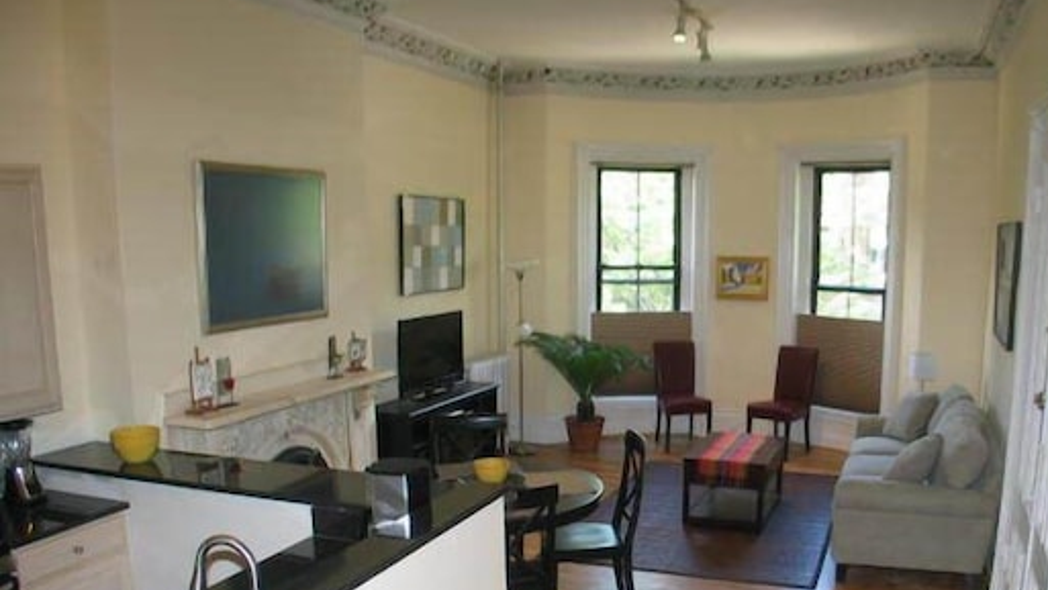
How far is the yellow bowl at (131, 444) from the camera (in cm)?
438.7
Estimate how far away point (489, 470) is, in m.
4.781
